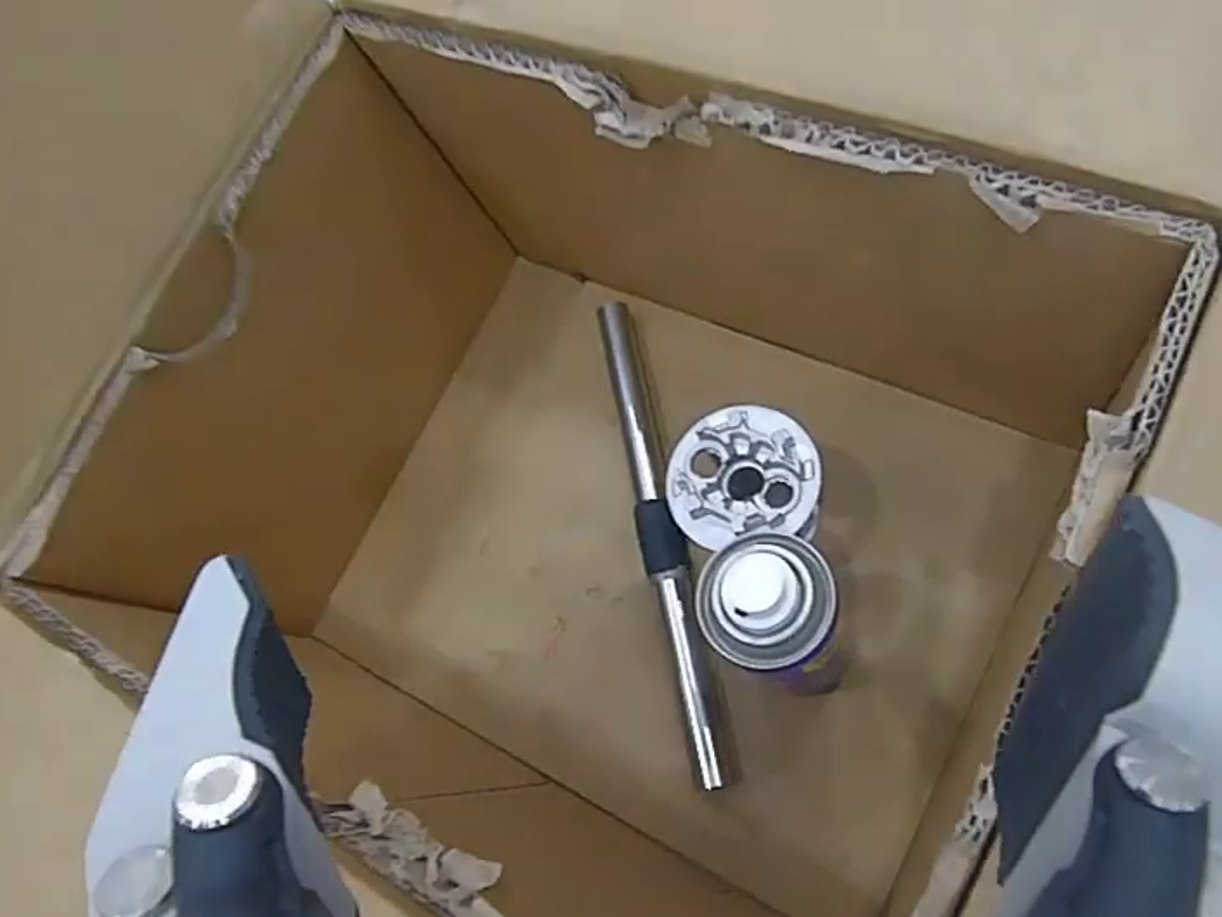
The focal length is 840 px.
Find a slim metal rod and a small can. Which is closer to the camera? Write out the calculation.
Slim metal rod: at (668, 569), depth ≈ 35.5 cm
Small can: at (768, 602), depth ≈ 24.5 cm
Depths: 24.5 < 35.5
Closer to the camera: small can
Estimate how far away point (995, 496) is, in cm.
34.5
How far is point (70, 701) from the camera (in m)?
0.240
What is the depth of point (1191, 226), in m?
0.197
